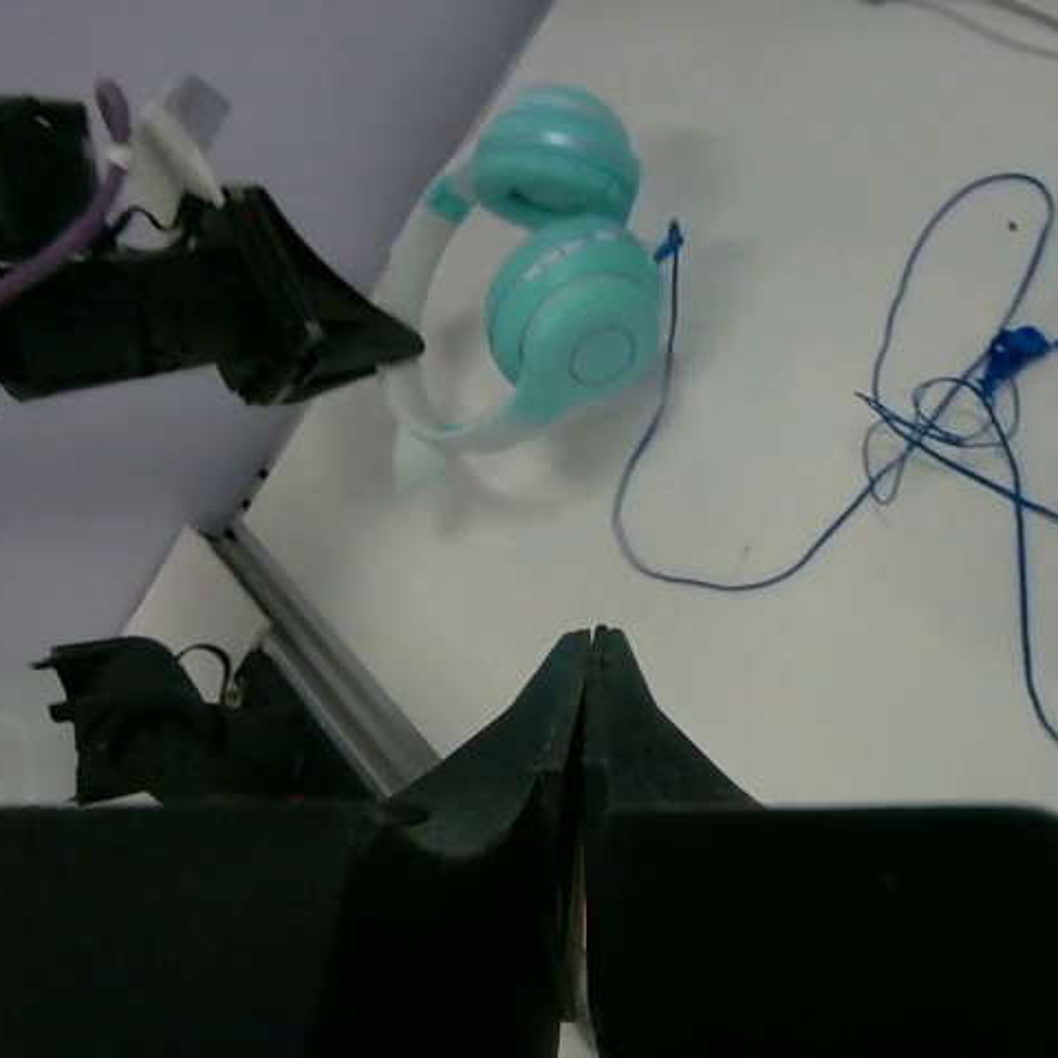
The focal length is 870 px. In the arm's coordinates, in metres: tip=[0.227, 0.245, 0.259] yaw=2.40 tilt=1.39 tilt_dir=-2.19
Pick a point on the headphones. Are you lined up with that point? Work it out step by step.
Headphones: pixel (567, 298)
Going straight down, the gripper lands at: (977, 826)
Offset right in the image ≈ -0.104 m
Offset up in the image ≈ 0.221 m
Image right, in the arm's axes = (cos(yaw), sin(yaw)) = (cos(2.40), sin(2.40)) = (-0.737, 0.675)
Image up, in the arm's axes = (-sin(yaw), cos(yaw)) = (-0.675, -0.737)
Move = offset right * image right + offset up * image up = -0.104 * (-0.737, 0.675) + 0.221 * (-0.675, -0.737) = (-0.073, -0.233) m
Target = tip + move = (0.227, 0.245) + (-0.073, -0.233) = (0.154, 0.012) m
Distance to move = sqrt((-0.073)^2 + (-0.233)^2) = 0.244 m
Lined up (within 0.02 m)? 0.244 >= 0.02, so no
